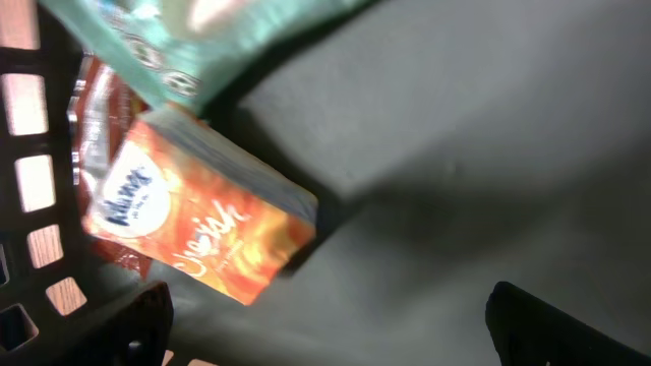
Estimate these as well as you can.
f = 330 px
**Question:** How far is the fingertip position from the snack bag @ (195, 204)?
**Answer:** Around 5.7 cm, I'd say.

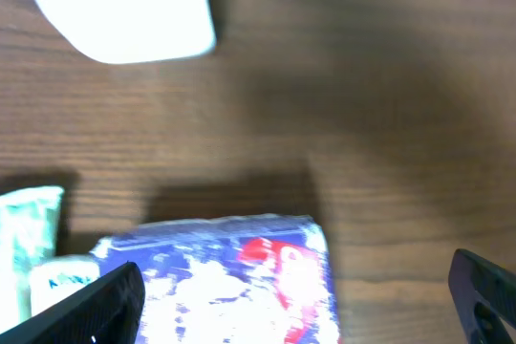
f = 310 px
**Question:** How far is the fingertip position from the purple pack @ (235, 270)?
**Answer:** Around 6.9 cm, I'd say.

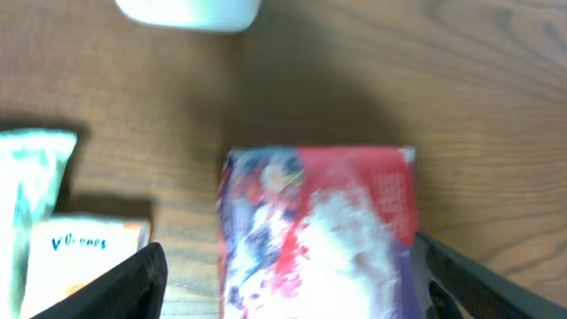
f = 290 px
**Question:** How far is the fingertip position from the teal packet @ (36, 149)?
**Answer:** Around 14.8 cm, I'd say.

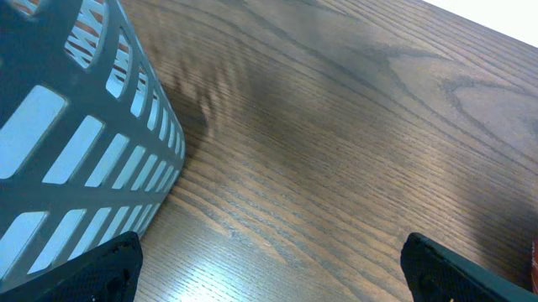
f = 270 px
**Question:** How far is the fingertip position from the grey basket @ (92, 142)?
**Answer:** Around 7.4 cm, I'd say.

